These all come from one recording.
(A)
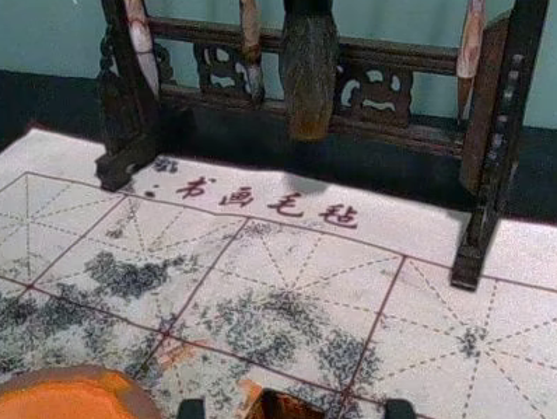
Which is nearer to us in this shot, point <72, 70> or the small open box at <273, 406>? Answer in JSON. {"value": "small open box at <273, 406>"}
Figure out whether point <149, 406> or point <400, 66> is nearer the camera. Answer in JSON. {"value": "point <149, 406>"}
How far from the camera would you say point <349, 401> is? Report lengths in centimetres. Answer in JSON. {"value_cm": 24.4}
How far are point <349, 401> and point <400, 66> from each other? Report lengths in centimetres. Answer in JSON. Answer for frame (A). {"value_cm": 17.0}
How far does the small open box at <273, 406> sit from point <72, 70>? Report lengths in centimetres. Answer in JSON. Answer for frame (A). {"value_cm": 47.2}
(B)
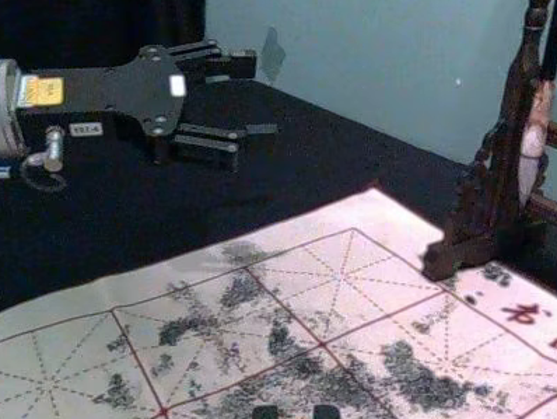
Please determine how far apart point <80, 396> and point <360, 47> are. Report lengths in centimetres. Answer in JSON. {"value_cm": 47.8}
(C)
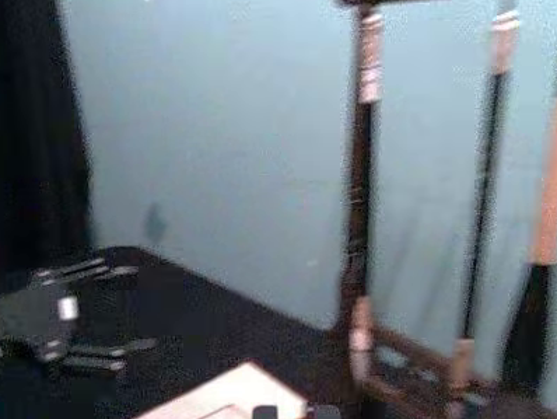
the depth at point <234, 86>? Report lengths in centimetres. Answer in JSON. {"value_cm": 65.5}
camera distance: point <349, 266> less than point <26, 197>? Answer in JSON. {"value": true}
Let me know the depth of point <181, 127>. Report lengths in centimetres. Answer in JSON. {"value_cm": 74.8}
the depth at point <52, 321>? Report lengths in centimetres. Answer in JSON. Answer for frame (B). {"value_cm": 34.9}
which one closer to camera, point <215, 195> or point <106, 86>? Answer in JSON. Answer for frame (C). {"value": "point <215, 195>"}
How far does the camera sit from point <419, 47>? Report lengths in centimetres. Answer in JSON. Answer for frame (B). {"value_cm": 55.1}
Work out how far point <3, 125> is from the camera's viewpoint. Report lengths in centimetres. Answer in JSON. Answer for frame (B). {"value_cm": 30.7}
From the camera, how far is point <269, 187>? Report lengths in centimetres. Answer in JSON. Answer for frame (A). {"value_cm": 37.8}
